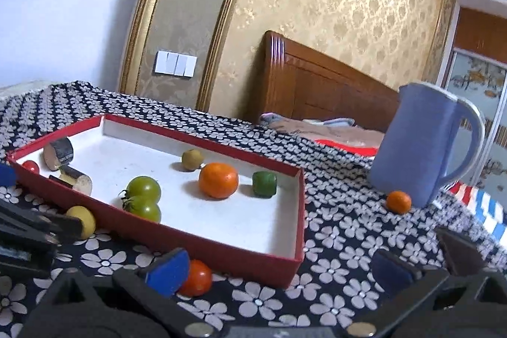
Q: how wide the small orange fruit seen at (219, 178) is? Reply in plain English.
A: Something like 45 millimetres.
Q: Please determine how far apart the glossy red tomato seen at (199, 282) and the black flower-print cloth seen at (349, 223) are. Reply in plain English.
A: It comes to 215 millimetres.
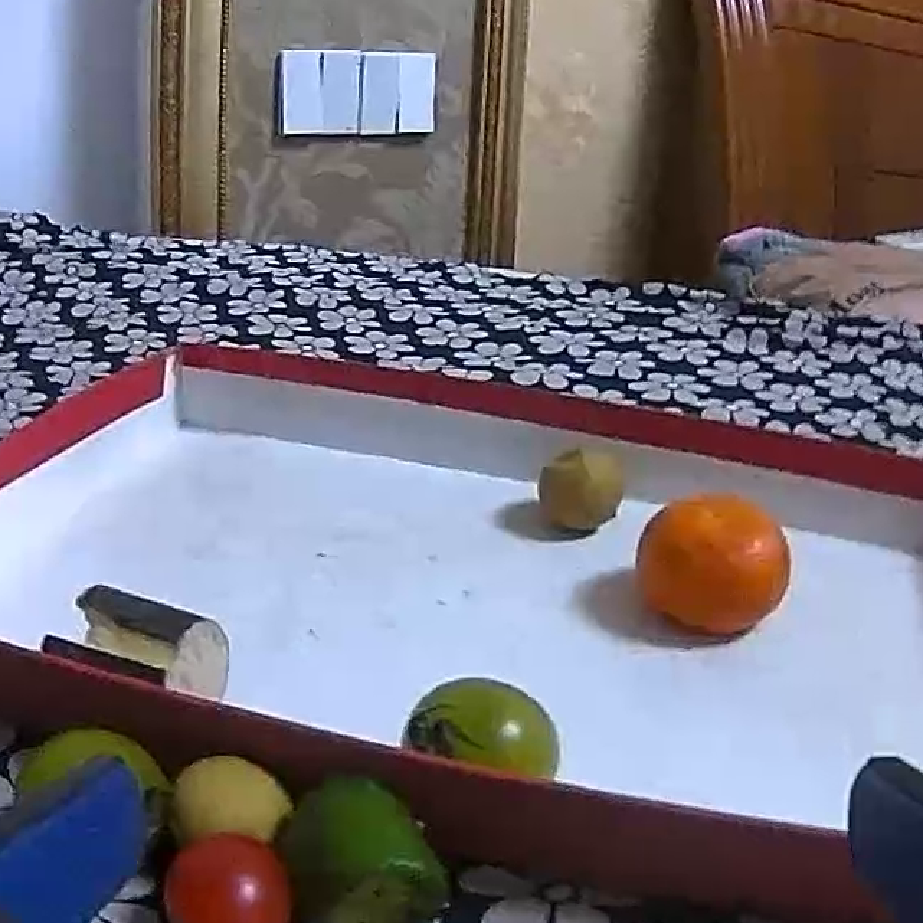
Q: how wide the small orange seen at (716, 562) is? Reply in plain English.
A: Something like 44 millimetres.
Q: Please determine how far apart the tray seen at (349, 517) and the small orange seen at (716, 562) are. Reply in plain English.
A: It comes to 132 millimetres.
